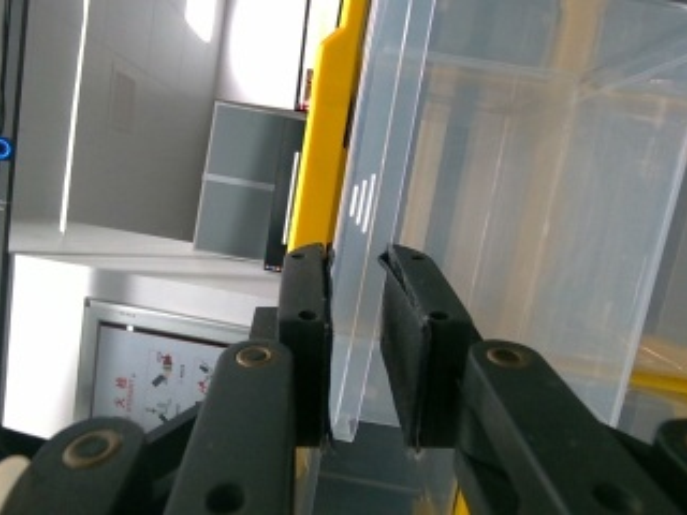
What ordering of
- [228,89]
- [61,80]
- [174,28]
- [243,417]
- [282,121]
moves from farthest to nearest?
1. [228,89]
2. [174,28]
3. [61,80]
4. [282,121]
5. [243,417]

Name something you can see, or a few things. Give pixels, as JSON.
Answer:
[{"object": "clear drawer", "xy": [537, 213]}]

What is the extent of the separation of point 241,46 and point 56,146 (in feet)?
5.868

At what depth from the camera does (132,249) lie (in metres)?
1.905

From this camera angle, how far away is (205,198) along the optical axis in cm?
206.2

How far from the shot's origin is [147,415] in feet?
4.936

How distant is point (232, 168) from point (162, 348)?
0.896m

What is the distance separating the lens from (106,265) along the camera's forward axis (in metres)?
1.535

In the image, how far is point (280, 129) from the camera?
2.005 metres

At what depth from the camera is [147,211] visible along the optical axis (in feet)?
9.571

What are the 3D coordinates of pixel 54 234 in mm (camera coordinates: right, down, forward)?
(-1260, -98, 1931)

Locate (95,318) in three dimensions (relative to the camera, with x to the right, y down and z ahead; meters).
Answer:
(-0.826, 0.204, 1.486)

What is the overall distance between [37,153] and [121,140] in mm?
600

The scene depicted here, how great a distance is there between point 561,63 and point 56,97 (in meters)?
2.635

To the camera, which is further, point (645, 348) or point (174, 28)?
point (174, 28)

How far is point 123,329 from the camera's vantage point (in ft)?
4.867

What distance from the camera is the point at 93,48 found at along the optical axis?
242.6cm

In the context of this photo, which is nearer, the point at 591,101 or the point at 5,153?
the point at 591,101
